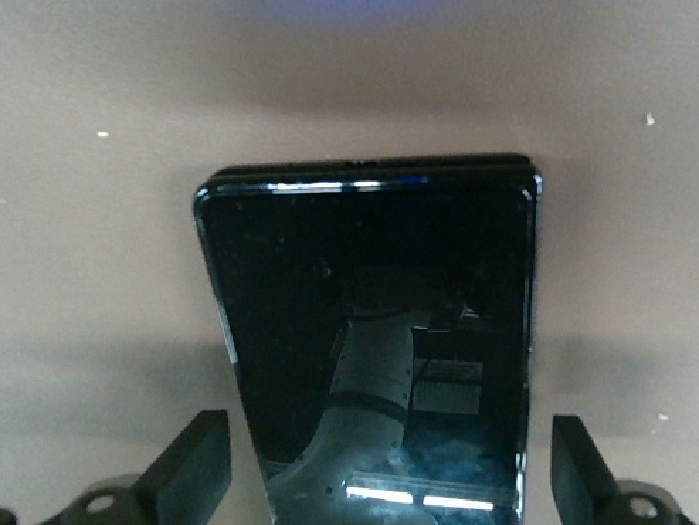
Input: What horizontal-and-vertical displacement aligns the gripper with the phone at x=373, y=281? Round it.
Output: left 0 cm / up 5 cm
